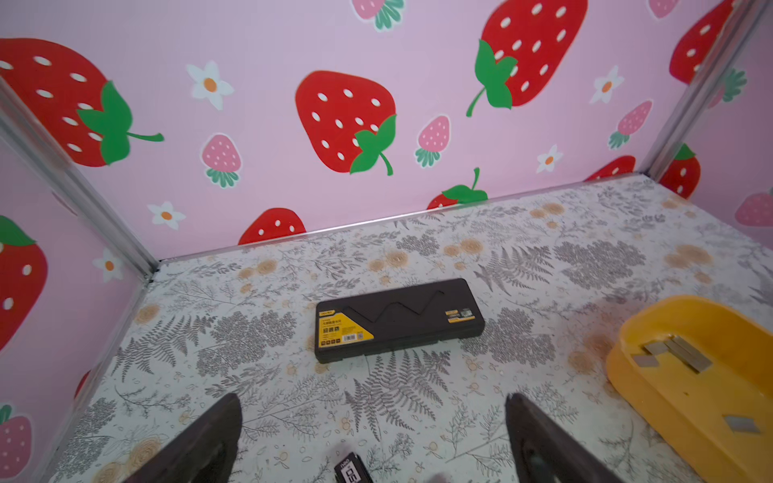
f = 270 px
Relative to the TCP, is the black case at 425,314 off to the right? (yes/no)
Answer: Yes.
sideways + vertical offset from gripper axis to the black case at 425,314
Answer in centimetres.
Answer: 7.8 cm to the right, 17.2 cm down.
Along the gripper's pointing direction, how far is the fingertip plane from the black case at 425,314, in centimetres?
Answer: About 26.2 cm.
